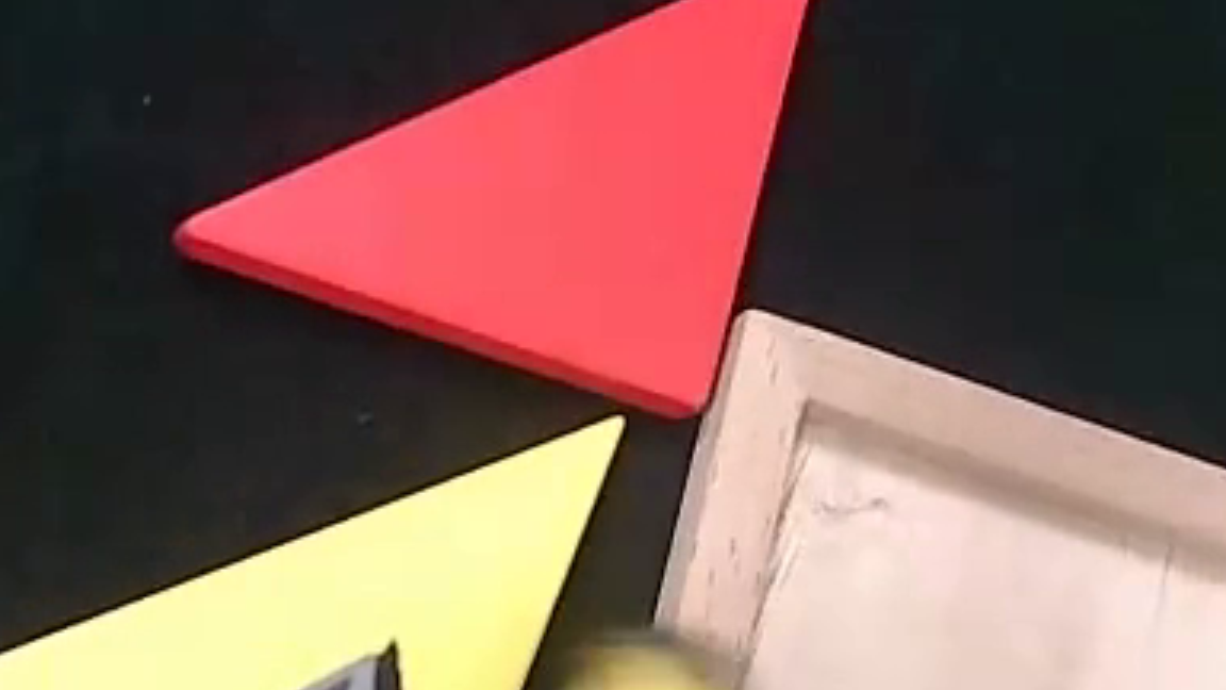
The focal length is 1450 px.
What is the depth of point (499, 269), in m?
0.175
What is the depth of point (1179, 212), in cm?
19.9
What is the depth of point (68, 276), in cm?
17.3
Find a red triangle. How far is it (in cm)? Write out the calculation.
Location: (553, 222)
Edge pixels: (492, 85), (632, 401)
Apparent size = √((632 - 492)² + (401 - 85)²) = 346 px
Actual size ≈ 4.2 cm
Depth = focal length × actual size / apparent size = 1450 × 4.2 / 346 = 17.6 cm
